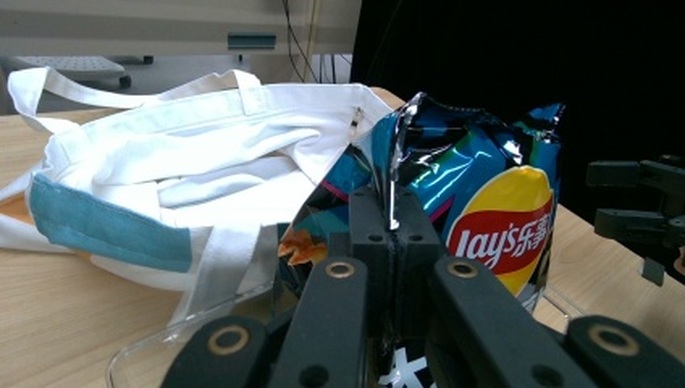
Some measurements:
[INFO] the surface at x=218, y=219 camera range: 32.9 cm
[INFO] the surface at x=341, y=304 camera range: 6.2 cm
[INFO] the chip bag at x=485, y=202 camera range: 13.1 cm
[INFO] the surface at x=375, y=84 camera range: 153.3 cm
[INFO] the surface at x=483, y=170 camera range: 12.7 cm
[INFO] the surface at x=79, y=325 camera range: 23.7 cm
